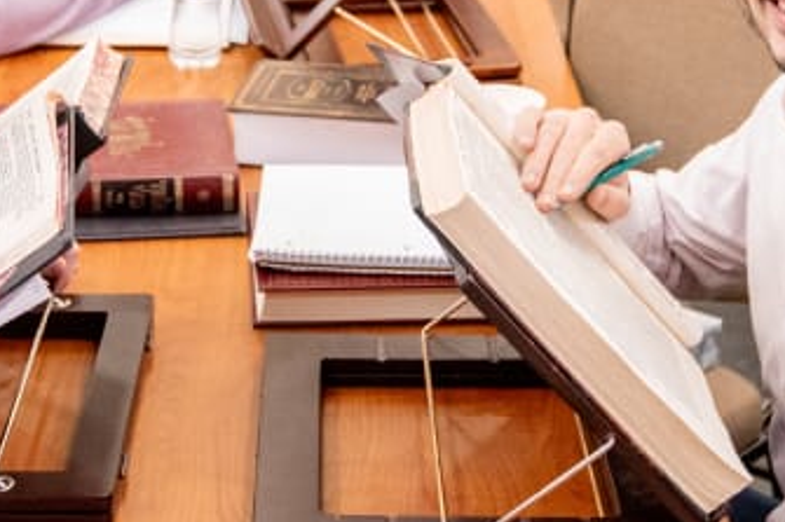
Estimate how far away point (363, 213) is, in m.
1.712
